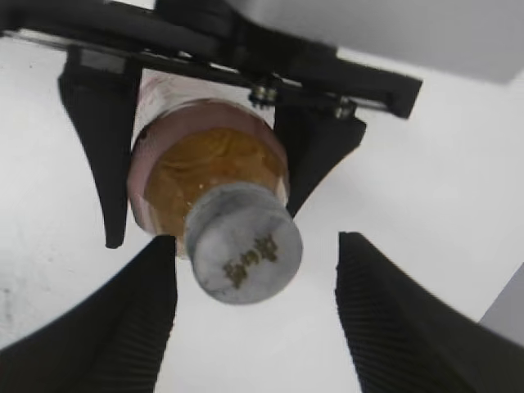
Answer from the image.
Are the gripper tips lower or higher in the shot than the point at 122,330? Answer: Higher.
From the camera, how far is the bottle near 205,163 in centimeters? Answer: 12.0cm.
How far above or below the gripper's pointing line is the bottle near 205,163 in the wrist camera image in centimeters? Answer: Up by 2.8cm.
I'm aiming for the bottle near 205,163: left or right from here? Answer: Left.
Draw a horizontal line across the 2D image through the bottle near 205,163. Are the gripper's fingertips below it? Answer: Yes.
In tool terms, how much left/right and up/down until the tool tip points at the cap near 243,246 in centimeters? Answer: Left by 0.4cm and up by 2.1cm.
